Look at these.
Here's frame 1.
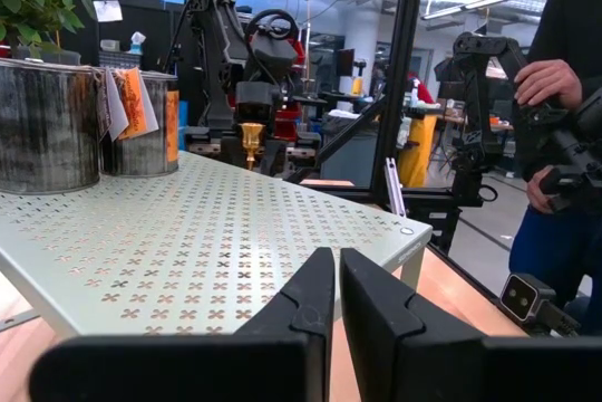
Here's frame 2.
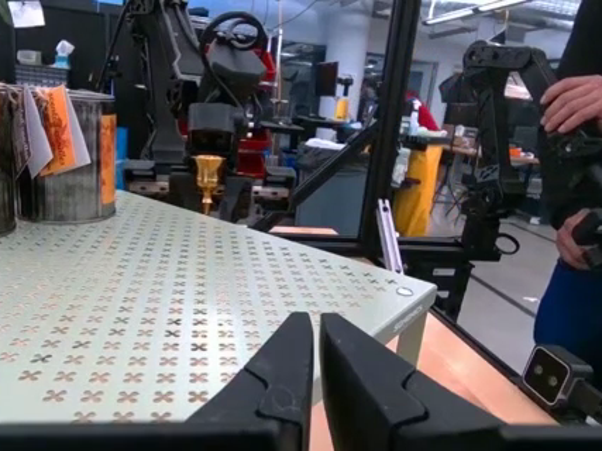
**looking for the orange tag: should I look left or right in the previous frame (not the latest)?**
left

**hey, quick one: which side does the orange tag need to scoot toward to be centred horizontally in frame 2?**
right

